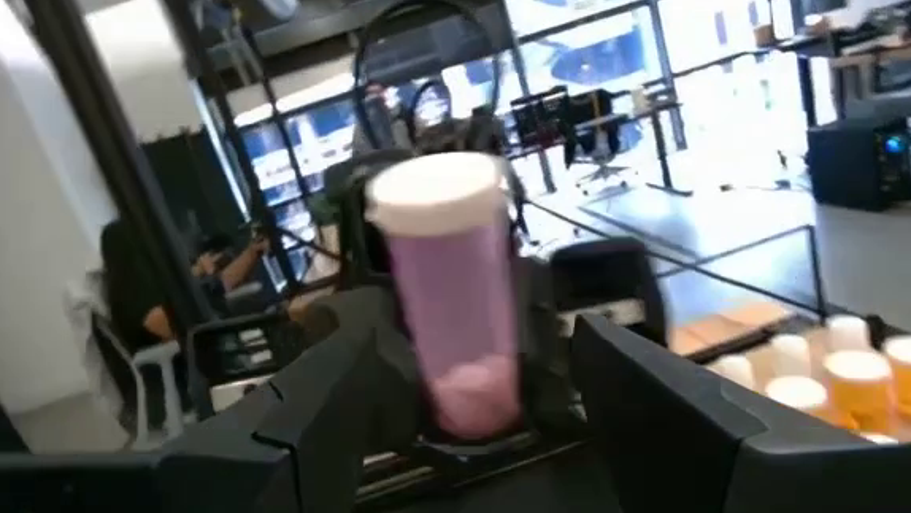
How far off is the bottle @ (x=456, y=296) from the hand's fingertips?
1.4 centimeters
